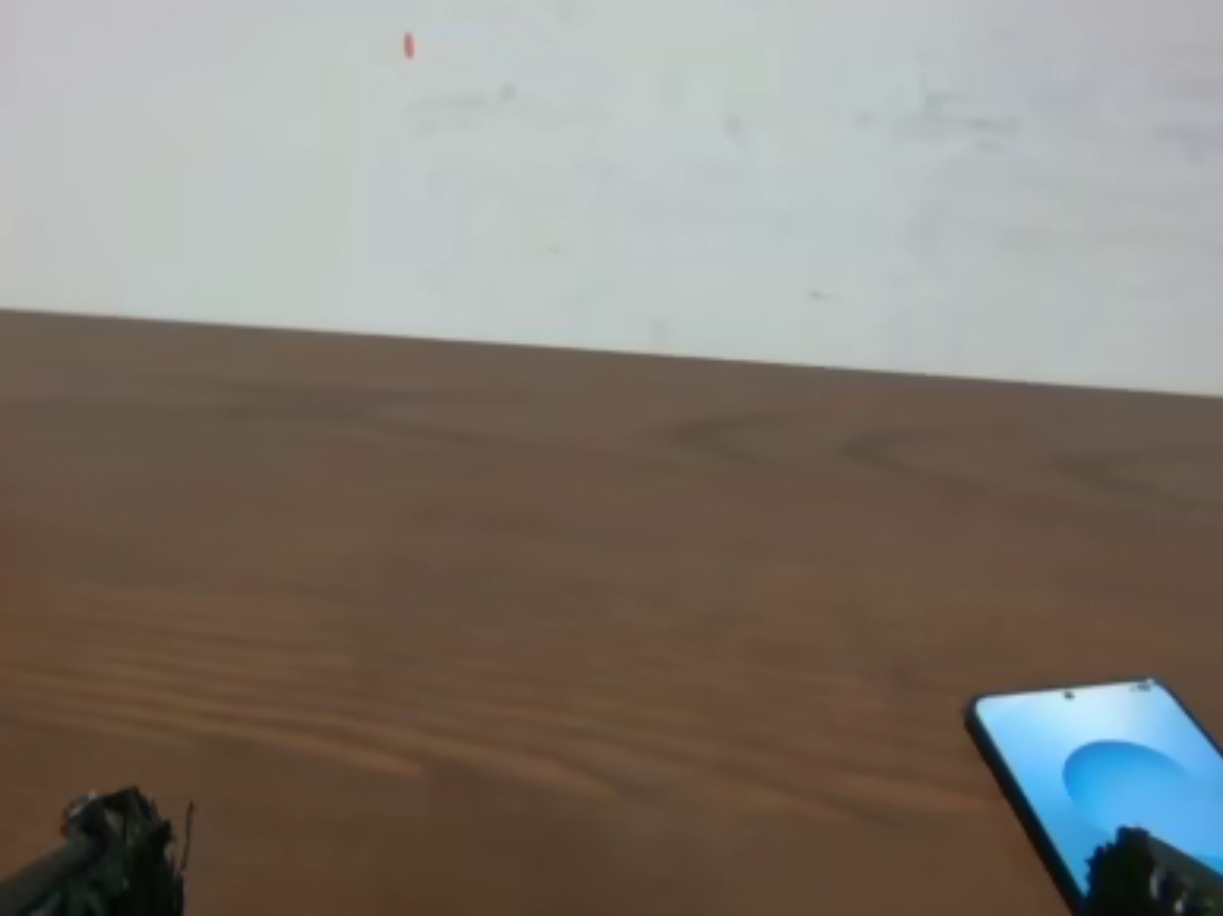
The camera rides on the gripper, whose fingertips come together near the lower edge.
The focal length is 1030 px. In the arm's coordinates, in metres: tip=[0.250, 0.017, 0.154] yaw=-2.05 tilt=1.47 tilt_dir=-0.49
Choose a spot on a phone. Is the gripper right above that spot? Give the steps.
Phone: at (1104, 756)
Spot straight below the gripper: below the picture
Gap right in the picture ≈ 0.160 m
Gap up in the picture ≈ 0.182 m
Picture right, in the arm's axes = (cos(yaw), sin(yaw)) = (cos(-2.05), sin(-2.05)) = (-0.461, -0.887)
Picture up, in the arm's axes = (-sin(yaw), cos(yaw)) = (0.887, -0.461)
Move = gap right × picture right + gap up × picture up = 0.160 × (-0.461, -0.887) + 0.182 × (0.887, -0.461) = (0.088, -0.226) m
Goal = tip + move = (0.250, 0.017) + (0.088, -0.226) = (0.338, -0.209) m
Distance to move = √(0.088² + (-0.226)²) = 0.243 m
Lined up (within 0.02 m)? 0.243 ≥ 0.02, so no
